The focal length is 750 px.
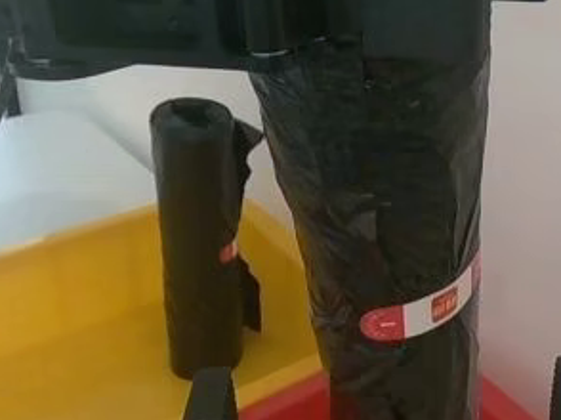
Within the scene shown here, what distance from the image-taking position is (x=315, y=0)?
0.111 m

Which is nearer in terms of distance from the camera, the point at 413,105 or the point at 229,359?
the point at 413,105

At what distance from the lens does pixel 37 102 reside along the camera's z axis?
83.0cm

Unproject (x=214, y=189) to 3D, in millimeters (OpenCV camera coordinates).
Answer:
(-31, -9, 374)

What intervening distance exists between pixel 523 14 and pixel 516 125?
51 mm

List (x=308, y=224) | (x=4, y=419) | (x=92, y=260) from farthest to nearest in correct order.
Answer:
(x=92, y=260) > (x=4, y=419) > (x=308, y=224)

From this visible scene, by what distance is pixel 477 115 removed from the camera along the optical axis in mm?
136

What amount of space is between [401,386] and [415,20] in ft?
0.295

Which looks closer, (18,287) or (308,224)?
(308,224)

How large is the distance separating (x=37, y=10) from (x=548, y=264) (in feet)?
0.947

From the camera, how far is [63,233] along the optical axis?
0.453 metres

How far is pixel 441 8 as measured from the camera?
0.106m

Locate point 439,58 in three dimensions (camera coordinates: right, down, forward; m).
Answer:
(0.023, -0.022, 0.109)

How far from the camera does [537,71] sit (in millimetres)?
328

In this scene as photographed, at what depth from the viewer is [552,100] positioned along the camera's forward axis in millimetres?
324

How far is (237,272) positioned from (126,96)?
0.298 m

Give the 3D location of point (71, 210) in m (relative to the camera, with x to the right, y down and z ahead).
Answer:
(-0.157, 0.001, 0.592)

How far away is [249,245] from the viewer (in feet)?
1.535

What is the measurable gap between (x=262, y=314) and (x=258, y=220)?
0.060 metres

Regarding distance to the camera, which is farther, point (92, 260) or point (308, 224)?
point (92, 260)

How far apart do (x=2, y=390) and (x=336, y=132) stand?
36.6cm

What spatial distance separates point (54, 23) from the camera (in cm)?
12.2

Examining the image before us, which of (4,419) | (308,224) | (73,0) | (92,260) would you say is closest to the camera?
(73,0)
